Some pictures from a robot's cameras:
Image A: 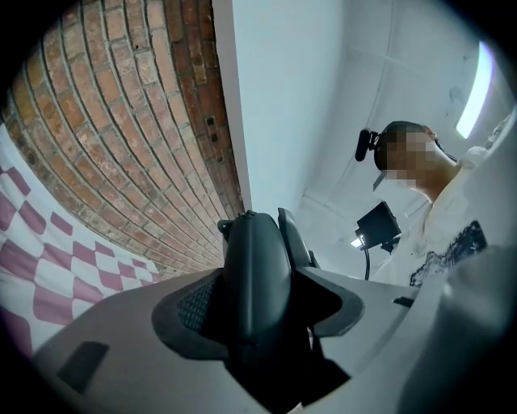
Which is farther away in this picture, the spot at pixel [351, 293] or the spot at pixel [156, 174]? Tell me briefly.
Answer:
Probably the spot at pixel [156, 174].
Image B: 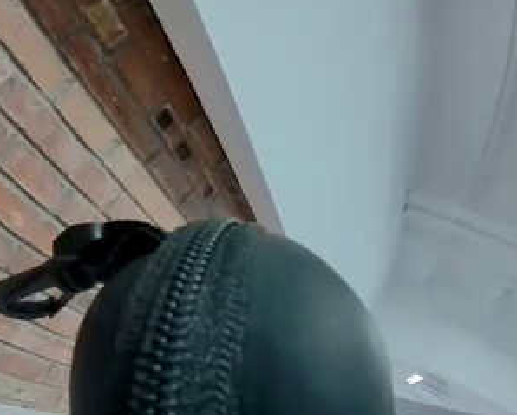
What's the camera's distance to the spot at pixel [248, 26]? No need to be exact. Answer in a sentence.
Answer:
The depth is 16 in.
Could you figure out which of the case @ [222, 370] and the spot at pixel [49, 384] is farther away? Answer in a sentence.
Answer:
The spot at pixel [49, 384] is farther.
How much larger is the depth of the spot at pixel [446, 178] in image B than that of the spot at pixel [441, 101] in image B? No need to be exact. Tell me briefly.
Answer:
Estimated 10 in.
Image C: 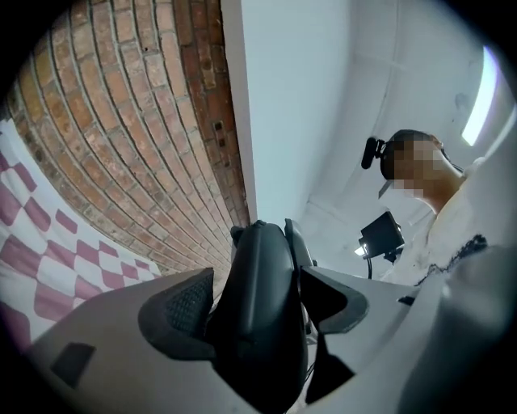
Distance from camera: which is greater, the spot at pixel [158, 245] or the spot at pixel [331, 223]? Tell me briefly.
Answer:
Looks like the spot at pixel [331, 223].
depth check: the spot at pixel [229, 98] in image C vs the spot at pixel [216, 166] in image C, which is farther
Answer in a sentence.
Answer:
The spot at pixel [216, 166] in image C is further.
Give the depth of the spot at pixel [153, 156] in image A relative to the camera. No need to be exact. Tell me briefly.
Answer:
Depth: 13 in.
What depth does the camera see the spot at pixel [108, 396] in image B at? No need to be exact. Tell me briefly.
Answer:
Somewhere near 2 in.
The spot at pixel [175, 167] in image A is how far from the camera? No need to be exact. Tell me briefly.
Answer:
Looks like 17 in.
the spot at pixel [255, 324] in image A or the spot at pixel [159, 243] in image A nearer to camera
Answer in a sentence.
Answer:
Pretty sure it's the spot at pixel [255, 324] in image A.
